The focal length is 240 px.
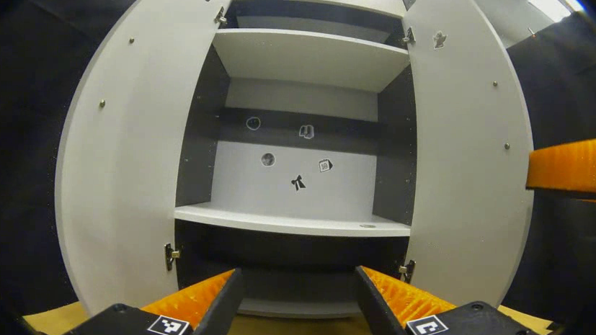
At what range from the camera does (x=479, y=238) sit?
8.94 inches

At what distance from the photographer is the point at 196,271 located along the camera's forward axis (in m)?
0.484

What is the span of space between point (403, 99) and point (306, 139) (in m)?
0.303

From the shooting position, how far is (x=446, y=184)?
0.322 meters

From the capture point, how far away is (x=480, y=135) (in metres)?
0.248

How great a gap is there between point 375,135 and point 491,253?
55.1 cm

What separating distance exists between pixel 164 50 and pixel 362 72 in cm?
50.1

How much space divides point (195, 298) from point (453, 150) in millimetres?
387

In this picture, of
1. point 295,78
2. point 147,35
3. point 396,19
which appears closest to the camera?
point 147,35

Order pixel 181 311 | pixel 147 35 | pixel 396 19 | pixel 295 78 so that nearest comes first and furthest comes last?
pixel 181 311 → pixel 147 35 → pixel 396 19 → pixel 295 78

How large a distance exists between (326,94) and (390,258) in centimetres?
55.1

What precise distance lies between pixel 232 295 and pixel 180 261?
0.353 meters

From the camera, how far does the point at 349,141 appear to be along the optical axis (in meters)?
0.688

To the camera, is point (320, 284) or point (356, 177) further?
point (356, 177)

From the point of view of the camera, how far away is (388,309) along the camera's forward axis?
87 mm

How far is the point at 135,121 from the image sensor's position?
0.744 ft

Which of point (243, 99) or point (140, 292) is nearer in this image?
point (140, 292)

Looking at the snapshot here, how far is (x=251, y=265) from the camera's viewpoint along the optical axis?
614 millimetres

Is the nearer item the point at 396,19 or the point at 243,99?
the point at 396,19

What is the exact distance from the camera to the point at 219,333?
0.083m

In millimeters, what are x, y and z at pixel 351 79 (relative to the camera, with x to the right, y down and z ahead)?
(154, -294, 631)

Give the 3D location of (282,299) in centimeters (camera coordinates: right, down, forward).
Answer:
(-3.6, 32.7, 43.5)

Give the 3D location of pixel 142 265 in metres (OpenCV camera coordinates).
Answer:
(-0.221, 0.154, 0.246)
